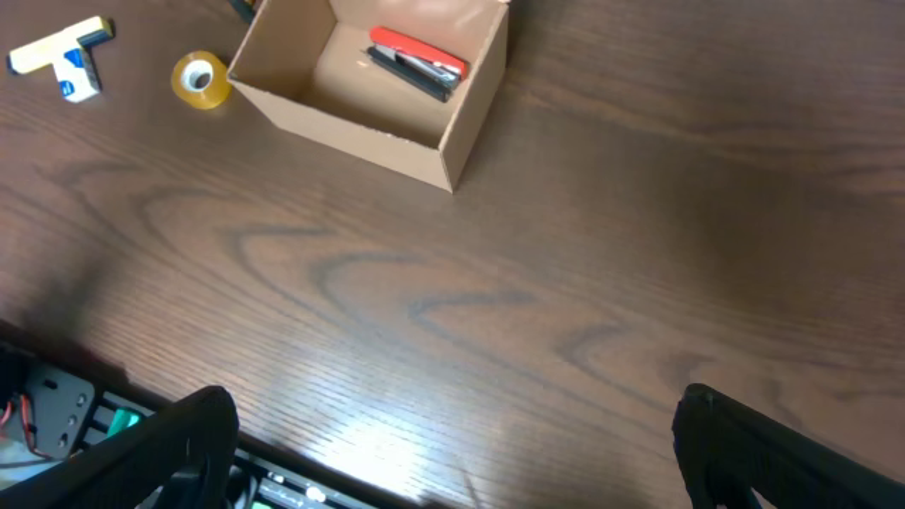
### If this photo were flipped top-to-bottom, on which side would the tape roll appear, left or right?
Left

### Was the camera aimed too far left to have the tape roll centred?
No

